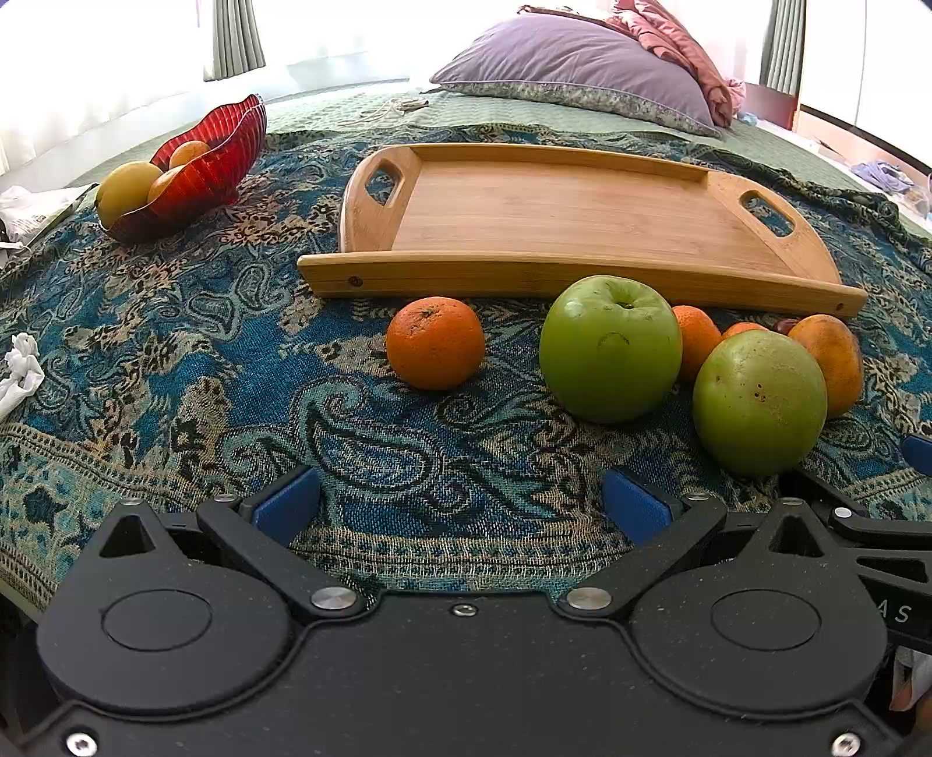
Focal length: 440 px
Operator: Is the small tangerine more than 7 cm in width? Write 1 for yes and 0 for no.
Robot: 0
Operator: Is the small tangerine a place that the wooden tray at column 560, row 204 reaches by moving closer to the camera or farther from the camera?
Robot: closer
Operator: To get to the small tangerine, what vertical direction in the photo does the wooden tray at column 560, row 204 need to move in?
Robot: down
